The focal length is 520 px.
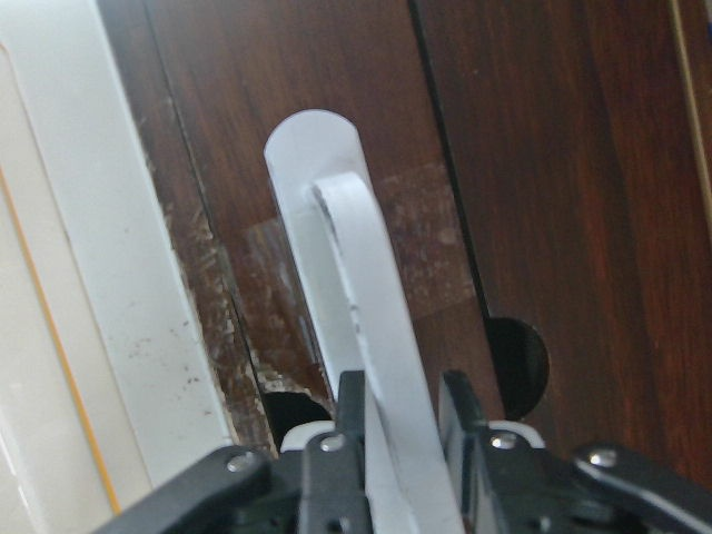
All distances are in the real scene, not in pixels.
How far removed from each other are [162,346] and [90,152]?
0.203 ft

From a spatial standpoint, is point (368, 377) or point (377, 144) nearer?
point (368, 377)

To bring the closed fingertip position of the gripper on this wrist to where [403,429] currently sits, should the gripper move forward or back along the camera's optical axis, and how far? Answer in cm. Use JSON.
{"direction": "back", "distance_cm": 2.4}

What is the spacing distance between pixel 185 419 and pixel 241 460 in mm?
72

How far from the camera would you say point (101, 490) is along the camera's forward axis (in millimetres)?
162

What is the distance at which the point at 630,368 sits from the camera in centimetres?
19.5

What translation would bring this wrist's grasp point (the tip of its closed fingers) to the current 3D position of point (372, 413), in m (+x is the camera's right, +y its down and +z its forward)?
(-0.010, 0.000, -0.024)

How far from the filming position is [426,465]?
13.8 cm

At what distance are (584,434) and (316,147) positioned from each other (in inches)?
5.60

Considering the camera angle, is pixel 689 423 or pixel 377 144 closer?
pixel 377 144

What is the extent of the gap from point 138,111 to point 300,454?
108mm

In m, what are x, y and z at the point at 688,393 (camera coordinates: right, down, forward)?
(0.125, 0.050, 0.201)

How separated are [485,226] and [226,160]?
8.8 centimetres

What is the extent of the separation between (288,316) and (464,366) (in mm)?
63

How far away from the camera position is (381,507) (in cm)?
14.3

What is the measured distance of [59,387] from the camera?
0.16m

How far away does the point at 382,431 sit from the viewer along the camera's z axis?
13.7 cm

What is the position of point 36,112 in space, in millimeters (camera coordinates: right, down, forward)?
(-95, -44, 150)

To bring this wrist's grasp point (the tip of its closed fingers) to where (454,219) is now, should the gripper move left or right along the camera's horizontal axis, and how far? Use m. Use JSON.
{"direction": "right", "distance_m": 0.019}

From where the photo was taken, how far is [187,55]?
153mm

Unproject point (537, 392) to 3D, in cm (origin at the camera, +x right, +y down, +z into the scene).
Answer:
(6.2, 4.6, 18.8)

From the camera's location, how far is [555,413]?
0.19 m

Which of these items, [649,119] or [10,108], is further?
[649,119]

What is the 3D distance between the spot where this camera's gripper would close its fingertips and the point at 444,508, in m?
0.04

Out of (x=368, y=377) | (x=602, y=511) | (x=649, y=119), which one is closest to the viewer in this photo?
(x=602, y=511)

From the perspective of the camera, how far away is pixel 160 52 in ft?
0.50

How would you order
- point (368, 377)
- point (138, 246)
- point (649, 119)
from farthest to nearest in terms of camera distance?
1. point (649, 119)
2. point (138, 246)
3. point (368, 377)
